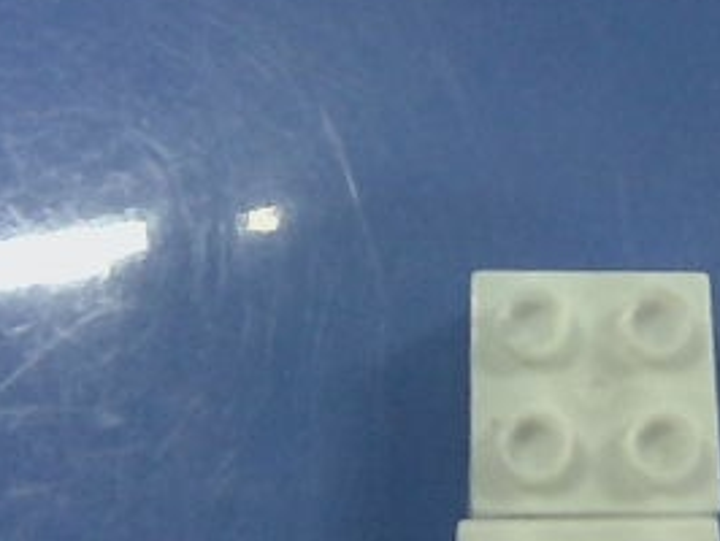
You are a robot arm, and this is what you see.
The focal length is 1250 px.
Find any blocks. Give the pixel, then the depth in centimetres.
(594, 401), 16 cm
How far is the point at (380, 131) from me, looking through this camera?
19 cm
How far away from the viewer does the point at (201, 474) sit?
18 cm
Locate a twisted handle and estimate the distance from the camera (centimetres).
can't see any twisted handle
